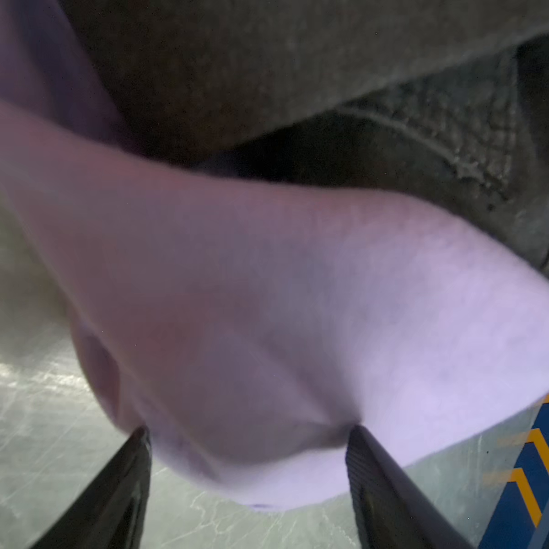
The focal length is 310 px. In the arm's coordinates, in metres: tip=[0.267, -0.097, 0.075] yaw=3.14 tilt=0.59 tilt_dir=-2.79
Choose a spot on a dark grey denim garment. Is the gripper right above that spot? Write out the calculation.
Dark grey denim garment: pixel (438, 99)
Going straight down, the gripper lands at: (179, 350)
Gap right in the picture ≈ 0.035 m
Gap up in the picture ≈ 0.090 m
Picture right, in the arm's axes = (cos(yaw), sin(yaw)) = (cos(3.14), sin(3.14)) = (-1.000, 0.002)
Picture up, in the arm's axes = (-sin(yaw), cos(yaw)) = (-0.002, -1.000)
Move = gap right × picture right + gap up × picture up = 0.035 × (-1.000, 0.002) + 0.090 × (-0.002, -1.000) = (-0.035, -0.090) m
New position = tip + move = (0.267, -0.097) + (-0.035, -0.090) = (0.232, -0.187) m
Length of the move = √((-0.035)² + (-0.090)²) = 0.097 m
Lined up (within 0.02 m)? 0.097 ≥ 0.02, so no
